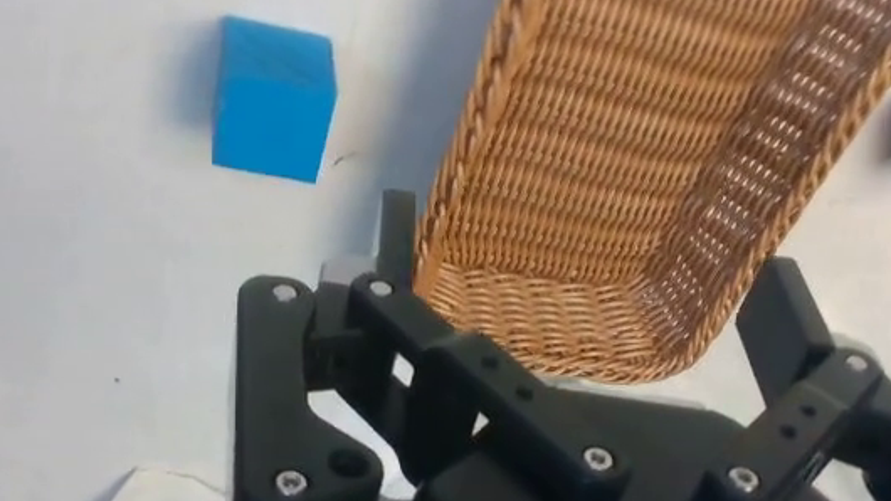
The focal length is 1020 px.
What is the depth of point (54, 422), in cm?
65.7
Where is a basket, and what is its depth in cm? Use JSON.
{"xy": [658, 120], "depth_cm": 52.8}
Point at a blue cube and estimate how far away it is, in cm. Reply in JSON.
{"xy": [276, 94], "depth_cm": 44.9}
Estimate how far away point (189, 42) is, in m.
0.48
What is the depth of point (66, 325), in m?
0.60
